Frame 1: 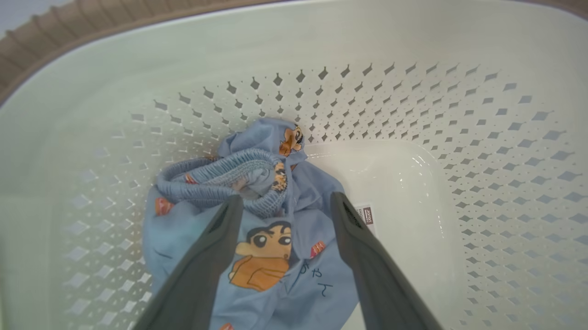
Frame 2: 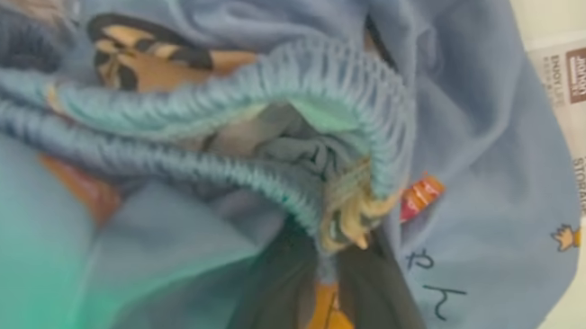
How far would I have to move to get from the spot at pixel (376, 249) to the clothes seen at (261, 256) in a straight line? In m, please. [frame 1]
The clothes seen at (261, 256) lie at a distance from the spot at pixel (376, 249) of about 0.063 m.

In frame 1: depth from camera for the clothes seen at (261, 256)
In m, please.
Relative to the camera, the clothes seen at (261, 256) sit at a depth of 0.111 m.

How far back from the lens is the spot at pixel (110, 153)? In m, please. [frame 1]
In camera coordinates, the spot at pixel (110, 153) has a depth of 0.110 m.

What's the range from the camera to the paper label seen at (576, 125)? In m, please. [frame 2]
The depth at the paper label seen at (576, 125) is 0.107 m.

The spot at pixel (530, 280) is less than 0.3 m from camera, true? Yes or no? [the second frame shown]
Yes

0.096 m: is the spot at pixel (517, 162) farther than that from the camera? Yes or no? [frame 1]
Yes

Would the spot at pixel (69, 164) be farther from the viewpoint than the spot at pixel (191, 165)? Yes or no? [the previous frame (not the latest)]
No

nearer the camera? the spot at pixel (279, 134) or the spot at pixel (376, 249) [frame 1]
Comparing how far the spot at pixel (279, 134) and the spot at pixel (376, 249) are from the camera, the nearer is the spot at pixel (376, 249).

